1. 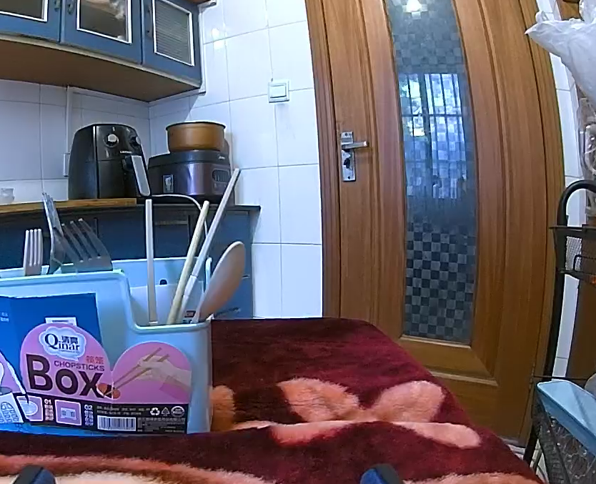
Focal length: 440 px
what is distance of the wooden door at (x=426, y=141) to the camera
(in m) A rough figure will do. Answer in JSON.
{"estimate_m": 1.5}

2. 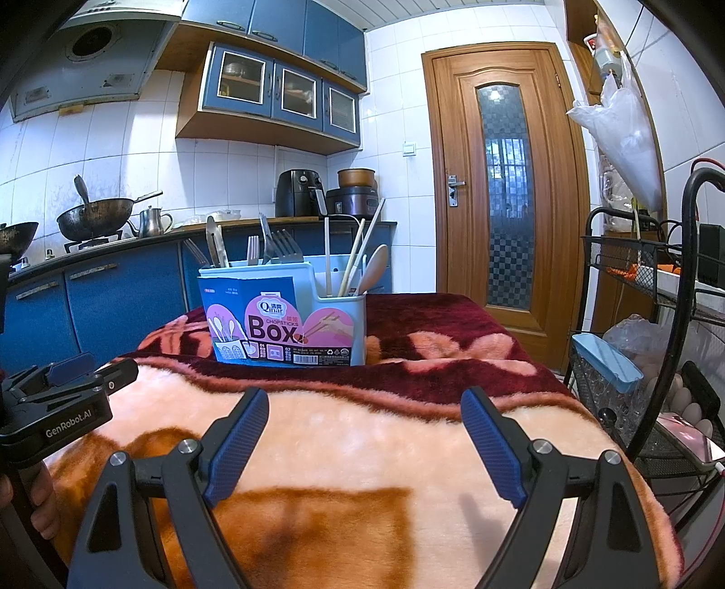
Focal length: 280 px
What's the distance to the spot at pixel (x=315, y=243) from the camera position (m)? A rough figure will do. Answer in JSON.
{"estimate_m": 1.1}

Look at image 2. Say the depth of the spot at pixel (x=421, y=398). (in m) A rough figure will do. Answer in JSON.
{"estimate_m": 0.2}

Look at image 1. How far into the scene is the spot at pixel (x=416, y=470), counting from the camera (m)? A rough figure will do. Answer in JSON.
{"estimate_m": 0.2}

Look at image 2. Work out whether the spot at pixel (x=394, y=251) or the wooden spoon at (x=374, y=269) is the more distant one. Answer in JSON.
{"estimate": "spot at pixel (x=394, y=251)"}

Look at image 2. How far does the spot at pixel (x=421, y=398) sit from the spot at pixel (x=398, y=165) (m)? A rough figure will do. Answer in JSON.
{"estimate_m": 1.6}

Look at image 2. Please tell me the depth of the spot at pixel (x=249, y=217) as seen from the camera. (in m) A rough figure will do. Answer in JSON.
{"estimate_m": 1.4}

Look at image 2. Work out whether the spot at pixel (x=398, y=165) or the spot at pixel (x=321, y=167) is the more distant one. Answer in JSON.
{"estimate": "spot at pixel (x=321, y=167)"}

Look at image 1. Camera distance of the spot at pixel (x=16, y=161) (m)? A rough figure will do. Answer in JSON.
{"estimate_m": 1.2}

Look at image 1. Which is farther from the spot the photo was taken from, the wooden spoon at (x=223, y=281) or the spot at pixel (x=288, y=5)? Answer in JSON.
{"estimate": "spot at pixel (x=288, y=5)"}

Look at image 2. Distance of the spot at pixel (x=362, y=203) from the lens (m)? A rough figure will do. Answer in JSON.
{"estimate_m": 1.5}

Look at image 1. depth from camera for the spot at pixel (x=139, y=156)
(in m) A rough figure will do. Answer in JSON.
{"estimate_m": 1.3}

